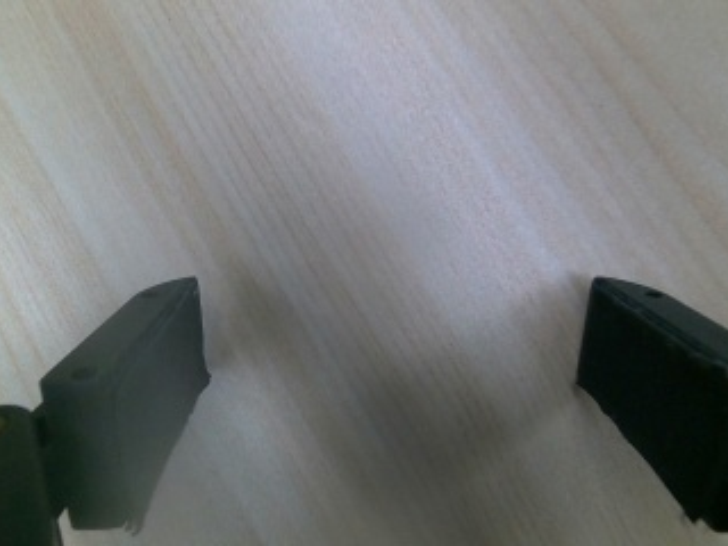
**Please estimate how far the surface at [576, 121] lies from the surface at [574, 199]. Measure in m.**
approx. 0.016 m

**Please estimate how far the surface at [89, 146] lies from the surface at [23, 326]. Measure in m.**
approx. 0.043 m

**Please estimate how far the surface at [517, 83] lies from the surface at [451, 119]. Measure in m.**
approx. 0.015 m

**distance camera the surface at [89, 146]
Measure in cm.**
approx. 10.6 cm

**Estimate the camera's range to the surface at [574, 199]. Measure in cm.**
approx. 10.5 cm

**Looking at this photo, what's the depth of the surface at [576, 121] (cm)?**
approx. 10.4 cm

